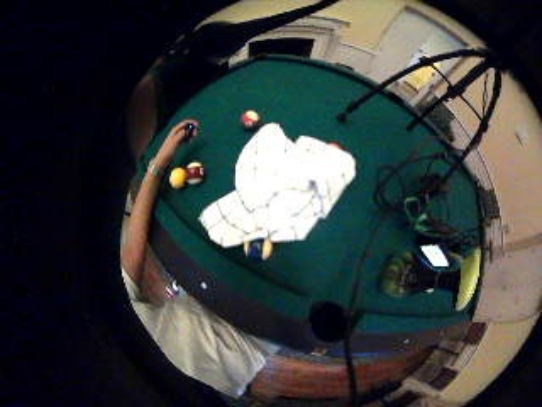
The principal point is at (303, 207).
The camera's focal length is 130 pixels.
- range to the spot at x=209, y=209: 0.248 m.
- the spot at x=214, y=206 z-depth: 0.251 m.
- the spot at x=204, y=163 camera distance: 0.297 m.
